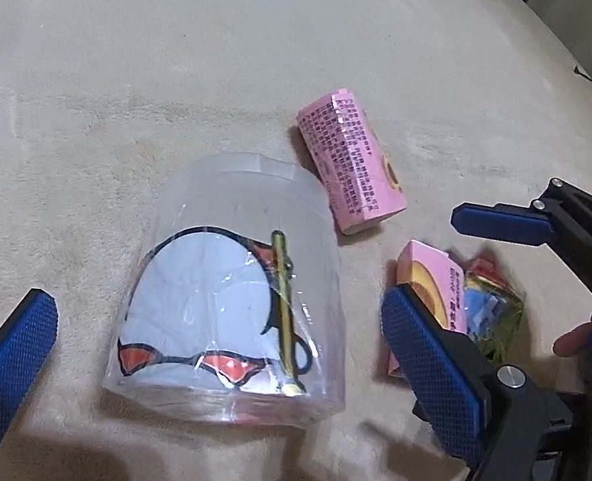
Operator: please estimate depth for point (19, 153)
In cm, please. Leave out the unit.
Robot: 13.6
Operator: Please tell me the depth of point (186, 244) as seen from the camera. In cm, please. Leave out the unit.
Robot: 10.0
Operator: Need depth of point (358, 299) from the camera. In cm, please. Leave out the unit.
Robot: 18.9
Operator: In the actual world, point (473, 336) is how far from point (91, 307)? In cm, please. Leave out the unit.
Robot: 17.7
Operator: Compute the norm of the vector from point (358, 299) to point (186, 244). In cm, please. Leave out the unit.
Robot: 10.9
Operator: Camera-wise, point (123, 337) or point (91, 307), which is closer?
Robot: point (123, 337)
